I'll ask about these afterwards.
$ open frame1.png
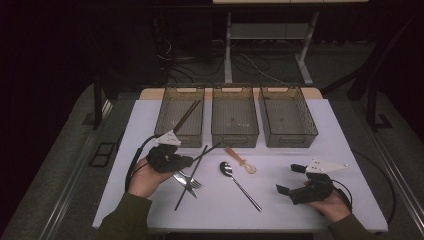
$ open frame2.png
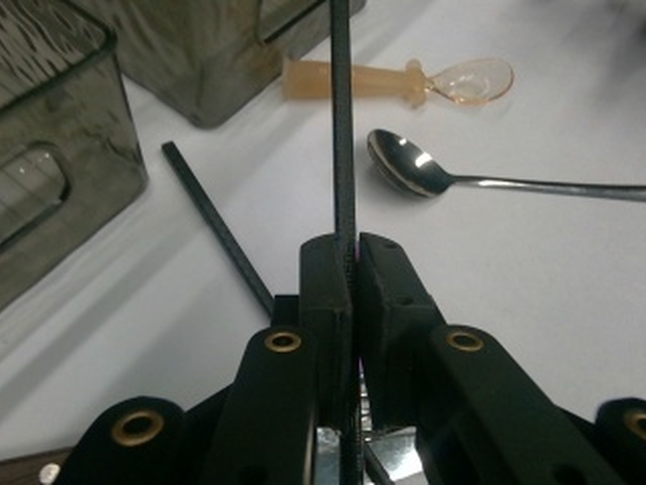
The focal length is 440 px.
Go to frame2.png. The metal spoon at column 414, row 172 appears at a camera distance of 8.4 in.
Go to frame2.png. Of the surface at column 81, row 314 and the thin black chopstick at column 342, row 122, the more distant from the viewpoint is the surface at column 81, row 314.
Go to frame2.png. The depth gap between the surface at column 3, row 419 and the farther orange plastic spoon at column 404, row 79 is 3.8 in.
